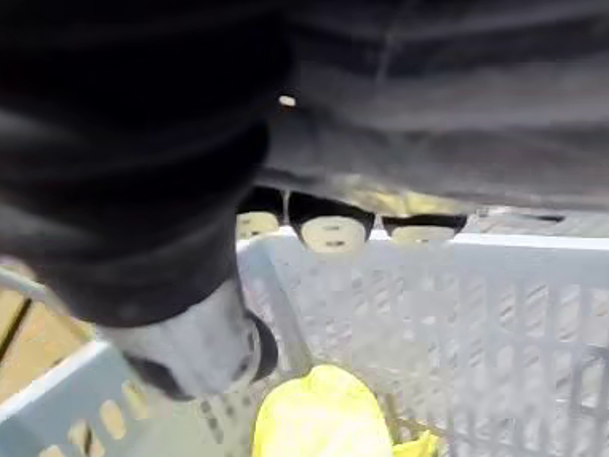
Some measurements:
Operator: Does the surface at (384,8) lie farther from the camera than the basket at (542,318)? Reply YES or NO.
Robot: NO
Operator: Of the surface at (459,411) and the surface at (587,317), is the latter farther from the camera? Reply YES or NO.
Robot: NO
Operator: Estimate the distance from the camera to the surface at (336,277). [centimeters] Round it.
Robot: 30 cm
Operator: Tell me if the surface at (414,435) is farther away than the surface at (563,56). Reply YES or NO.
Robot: YES
